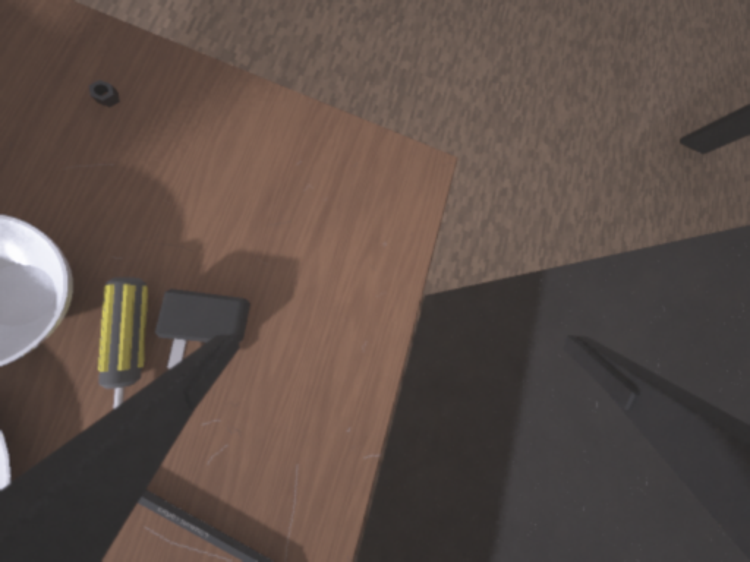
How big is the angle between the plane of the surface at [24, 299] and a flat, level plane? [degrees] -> Roughly 0°
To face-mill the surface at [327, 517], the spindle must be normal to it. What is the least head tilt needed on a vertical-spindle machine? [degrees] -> Roughly 0°
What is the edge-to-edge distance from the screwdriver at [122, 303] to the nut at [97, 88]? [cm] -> Roughly 12 cm
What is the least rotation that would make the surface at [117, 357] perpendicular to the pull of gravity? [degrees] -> Roughly 9°
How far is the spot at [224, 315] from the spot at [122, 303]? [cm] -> Roughly 6 cm
